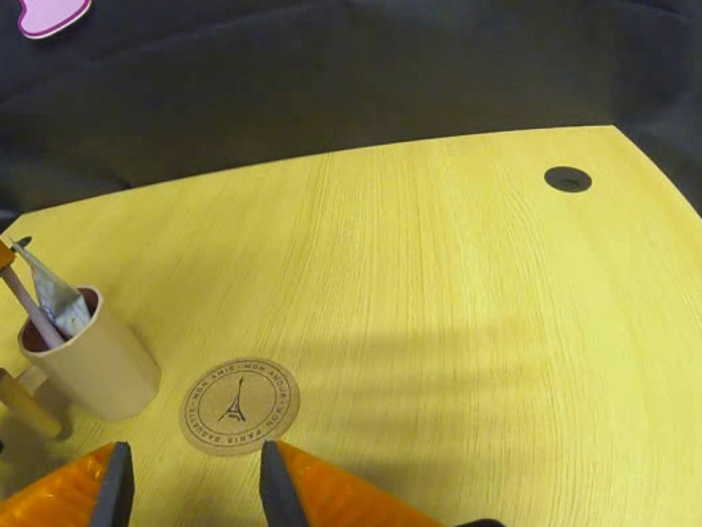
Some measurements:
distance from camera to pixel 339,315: 13in
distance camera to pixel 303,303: 14in
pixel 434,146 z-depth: 21in
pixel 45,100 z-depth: 18in
